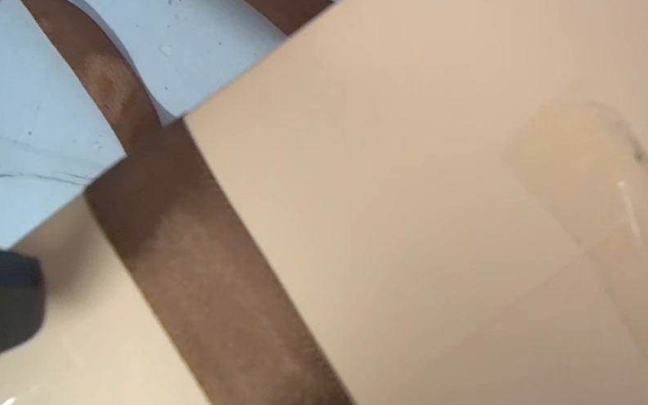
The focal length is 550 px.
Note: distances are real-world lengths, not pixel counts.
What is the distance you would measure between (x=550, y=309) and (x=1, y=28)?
0.832ft

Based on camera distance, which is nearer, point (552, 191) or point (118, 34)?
point (552, 191)

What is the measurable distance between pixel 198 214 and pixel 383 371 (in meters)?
0.04

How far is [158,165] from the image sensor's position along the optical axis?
9.4cm

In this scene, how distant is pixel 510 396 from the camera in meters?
0.09

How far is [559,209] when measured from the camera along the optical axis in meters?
0.09

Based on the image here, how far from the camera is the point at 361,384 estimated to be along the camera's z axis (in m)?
0.09

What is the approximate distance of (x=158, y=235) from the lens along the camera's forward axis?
9.3 centimetres

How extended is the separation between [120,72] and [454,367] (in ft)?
0.67

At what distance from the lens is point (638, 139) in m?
0.09

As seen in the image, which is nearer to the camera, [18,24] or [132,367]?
[132,367]

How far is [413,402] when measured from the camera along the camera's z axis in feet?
0.28

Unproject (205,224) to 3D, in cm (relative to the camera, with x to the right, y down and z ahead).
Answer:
(-1.9, 0.4, 9.2)

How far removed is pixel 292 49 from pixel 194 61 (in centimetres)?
15.6

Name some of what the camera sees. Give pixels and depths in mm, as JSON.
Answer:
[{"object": "flat dark brown ribbon", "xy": [252, 325], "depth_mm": 90}]

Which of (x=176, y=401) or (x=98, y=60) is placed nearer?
(x=176, y=401)

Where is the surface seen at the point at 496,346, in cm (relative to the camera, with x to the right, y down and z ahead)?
(2.8, 2.2, 8.6)

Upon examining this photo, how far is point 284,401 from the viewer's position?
0.291ft
